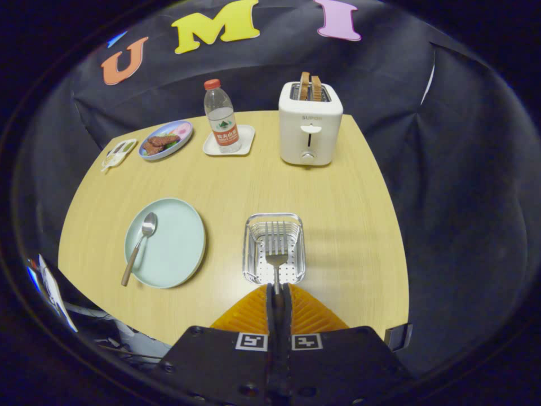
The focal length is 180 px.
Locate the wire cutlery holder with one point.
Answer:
[264,269]

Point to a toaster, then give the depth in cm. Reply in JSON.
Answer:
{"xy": [309, 125], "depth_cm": 29.3}

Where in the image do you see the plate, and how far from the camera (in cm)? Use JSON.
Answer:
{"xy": [165, 243], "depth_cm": 31.8}

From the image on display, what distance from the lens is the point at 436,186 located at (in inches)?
18.45

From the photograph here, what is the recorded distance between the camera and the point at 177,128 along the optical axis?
1.743ft

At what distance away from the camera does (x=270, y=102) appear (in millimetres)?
605

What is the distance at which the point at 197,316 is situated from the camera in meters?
0.23

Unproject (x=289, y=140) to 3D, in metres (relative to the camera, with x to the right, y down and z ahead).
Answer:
(0.036, -0.144, 0.342)

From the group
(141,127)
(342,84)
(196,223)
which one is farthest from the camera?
(141,127)

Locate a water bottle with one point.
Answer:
(221, 117)

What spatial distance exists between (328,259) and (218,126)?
1.244ft

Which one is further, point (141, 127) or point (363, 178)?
point (141, 127)

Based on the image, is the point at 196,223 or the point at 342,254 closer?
the point at 342,254

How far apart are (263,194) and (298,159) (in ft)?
0.38

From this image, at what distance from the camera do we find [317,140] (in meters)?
0.32

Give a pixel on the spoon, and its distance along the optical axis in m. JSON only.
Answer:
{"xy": [150, 224], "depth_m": 0.331}

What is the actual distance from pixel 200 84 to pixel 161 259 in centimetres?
70.5

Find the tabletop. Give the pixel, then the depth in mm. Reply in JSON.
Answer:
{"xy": [232, 175], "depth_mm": 411}

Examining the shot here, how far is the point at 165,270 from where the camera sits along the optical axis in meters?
0.28

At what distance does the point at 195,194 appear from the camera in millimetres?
387

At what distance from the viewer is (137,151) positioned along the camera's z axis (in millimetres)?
517

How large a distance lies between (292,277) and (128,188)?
1.716 feet

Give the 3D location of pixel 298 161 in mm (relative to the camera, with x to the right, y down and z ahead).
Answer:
(62, -106, 392)
